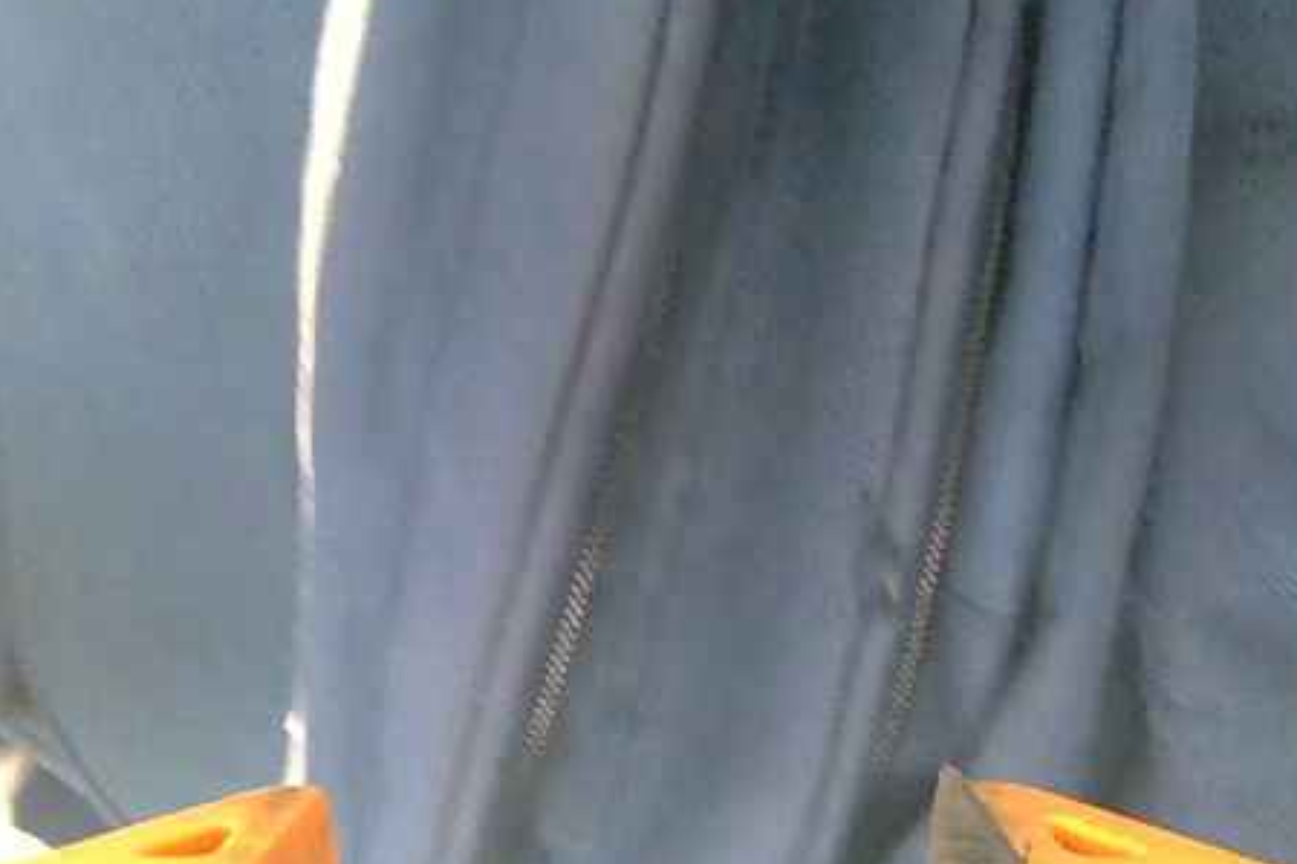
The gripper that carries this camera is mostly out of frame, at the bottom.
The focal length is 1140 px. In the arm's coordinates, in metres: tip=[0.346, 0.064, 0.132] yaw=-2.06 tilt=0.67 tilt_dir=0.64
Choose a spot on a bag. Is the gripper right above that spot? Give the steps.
Bag: at (859, 319)
Going straight down, the gripper lands at: (922, 625)
Error right in the image: about -0.009 m
Error up in the image: about 0.037 m
Image right, in the arm's axes = (cos(yaw), sin(yaw)) = (cos(-2.06), sin(-2.06)) = (-0.470, -0.883)
Image up, in the arm's axes = (-sin(yaw), cos(yaw)) = (0.883, -0.470)
Move = error right * image right + error up * image up = -0.009 * (-0.470, -0.883) + 0.037 * (0.883, -0.470) = (0.037, -0.009) m
Goal = tip + move = (0.346, 0.064) + (0.037, -0.009) = (0.383, 0.055) m
Distance to move = sqrt(0.037^2 + (-0.009)^2) = 0.038 m
Lined up (within 0.02 m)? 0.038 >= 0.02, so no
